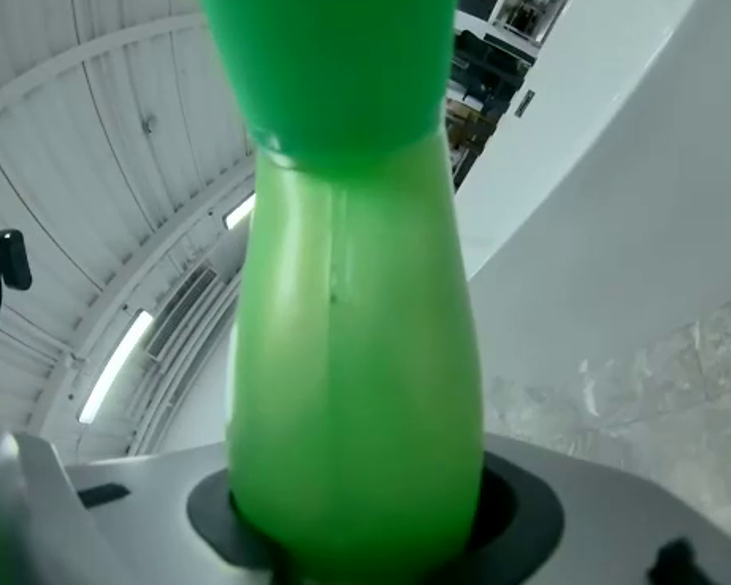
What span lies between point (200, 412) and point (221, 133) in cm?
338.7

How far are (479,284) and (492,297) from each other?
2.10 inches

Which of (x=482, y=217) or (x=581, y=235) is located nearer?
(x=581, y=235)

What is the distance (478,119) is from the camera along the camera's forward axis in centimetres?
255.5

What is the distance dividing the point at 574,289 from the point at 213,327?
3.764 meters

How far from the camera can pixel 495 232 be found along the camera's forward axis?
1037 millimetres

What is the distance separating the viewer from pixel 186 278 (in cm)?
233.4

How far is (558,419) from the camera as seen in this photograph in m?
0.623

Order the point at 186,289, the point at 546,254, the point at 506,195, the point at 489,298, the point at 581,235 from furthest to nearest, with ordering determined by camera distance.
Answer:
the point at 186,289
the point at 506,195
the point at 489,298
the point at 546,254
the point at 581,235

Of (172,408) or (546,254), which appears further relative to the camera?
(172,408)

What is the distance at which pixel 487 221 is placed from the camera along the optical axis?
1.022 metres

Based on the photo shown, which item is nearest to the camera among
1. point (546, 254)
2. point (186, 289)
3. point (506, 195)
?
point (546, 254)

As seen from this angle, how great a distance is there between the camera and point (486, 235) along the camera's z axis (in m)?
1.074

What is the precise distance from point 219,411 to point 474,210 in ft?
11.442

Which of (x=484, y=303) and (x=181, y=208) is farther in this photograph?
(x=181, y=208)

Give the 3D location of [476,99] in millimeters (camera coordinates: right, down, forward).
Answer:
(1383, -2491, 2421)

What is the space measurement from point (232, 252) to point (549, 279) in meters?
3.871

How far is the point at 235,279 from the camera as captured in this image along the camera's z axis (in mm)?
3172

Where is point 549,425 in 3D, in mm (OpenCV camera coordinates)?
(656, 470, 647)

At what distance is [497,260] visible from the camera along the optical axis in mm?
443

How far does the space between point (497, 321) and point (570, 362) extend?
34.1 cm

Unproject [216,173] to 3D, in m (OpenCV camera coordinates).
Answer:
(-1.739, -1.400, 2.408)

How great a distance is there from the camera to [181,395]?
2.550m
